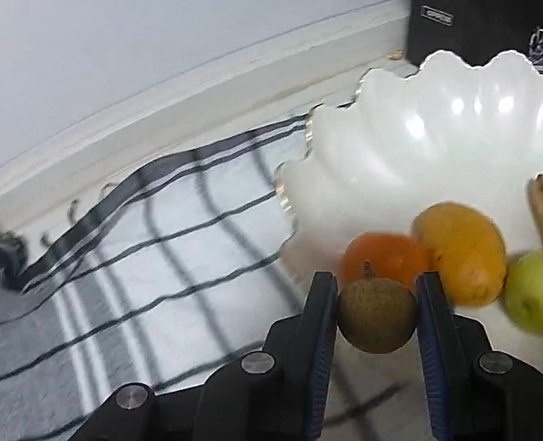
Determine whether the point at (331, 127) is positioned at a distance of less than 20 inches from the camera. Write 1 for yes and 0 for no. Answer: 1
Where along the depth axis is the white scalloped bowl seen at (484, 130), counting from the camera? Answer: I'd estimate 11.8 inches.
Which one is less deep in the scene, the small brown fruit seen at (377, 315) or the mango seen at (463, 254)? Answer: The small brown fruit is nearer the lens.
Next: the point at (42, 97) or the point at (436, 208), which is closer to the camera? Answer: That would be the point at (436, 208).
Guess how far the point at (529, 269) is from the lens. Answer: It's about 7.4 inches away.
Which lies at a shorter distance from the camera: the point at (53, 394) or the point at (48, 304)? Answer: That would be the point at (53, 394).
